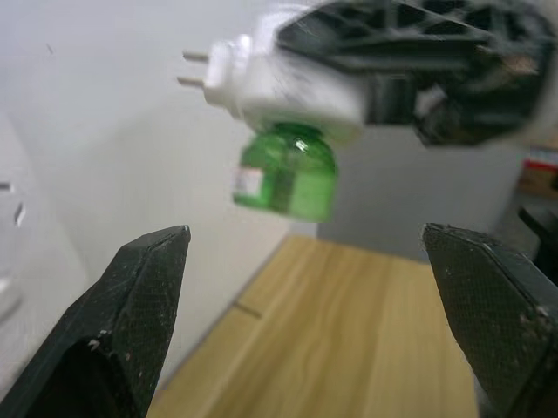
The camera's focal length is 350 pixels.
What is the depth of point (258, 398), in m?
0.35
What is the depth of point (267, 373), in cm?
37.9
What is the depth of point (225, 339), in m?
0.43
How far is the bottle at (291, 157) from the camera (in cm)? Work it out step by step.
Actual size ≈ 3.1 cm
Edges: (278, 212), (299, 125)
Size in the image = √((299 − 278)² + (212 − 125)²) = 89 px
Distance from the camera = focal length × actual size / size in the image = 350 × 3.1 / 89 = 12.2 cm
